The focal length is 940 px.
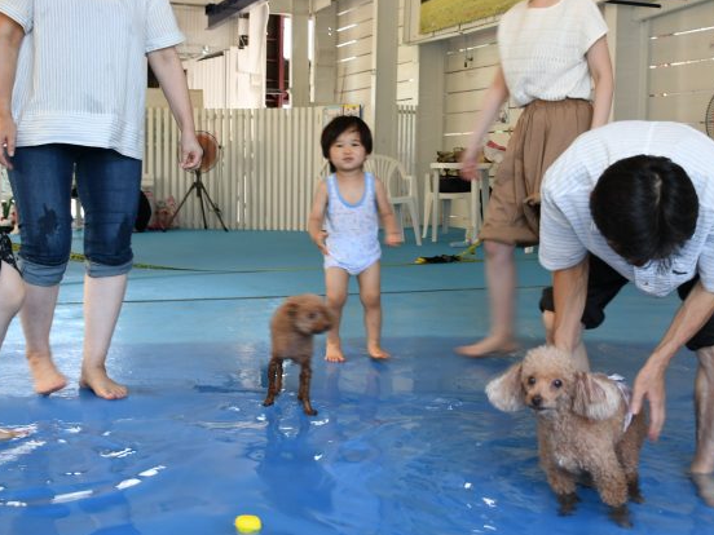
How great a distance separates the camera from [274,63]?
70.2 feet

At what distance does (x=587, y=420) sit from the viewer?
222cm

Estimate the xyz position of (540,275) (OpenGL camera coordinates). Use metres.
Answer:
(1.48, -0.07, -7.51)

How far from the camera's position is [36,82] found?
318 centimetres

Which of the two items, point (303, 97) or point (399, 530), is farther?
point (303, 97)

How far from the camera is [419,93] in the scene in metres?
13.7

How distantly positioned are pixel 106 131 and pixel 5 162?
0.34 meters

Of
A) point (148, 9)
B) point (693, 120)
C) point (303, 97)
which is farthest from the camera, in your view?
point (303, 97)

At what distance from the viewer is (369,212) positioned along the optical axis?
4.35 metres

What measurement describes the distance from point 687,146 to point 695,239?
231mm

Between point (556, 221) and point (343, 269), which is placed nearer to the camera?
point (556, 221)

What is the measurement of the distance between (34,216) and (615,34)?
23.4 ft

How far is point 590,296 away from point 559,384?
0.68 meters

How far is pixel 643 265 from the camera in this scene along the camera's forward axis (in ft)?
6.82

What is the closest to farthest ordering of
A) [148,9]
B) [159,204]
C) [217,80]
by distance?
[148,9] < [159,204] < [217,80]

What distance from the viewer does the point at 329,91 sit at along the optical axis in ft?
57.5

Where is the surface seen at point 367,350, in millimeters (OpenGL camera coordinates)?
(53, -381, -4348)

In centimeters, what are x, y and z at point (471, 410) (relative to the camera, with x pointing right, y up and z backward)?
(40, -49, -326)

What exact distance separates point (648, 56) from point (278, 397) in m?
7.04

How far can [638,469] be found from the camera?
8.25 ft

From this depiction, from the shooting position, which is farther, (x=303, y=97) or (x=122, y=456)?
(x=303, y=97)

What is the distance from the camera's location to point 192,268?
8.47m

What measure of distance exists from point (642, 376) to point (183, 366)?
7.63 ft
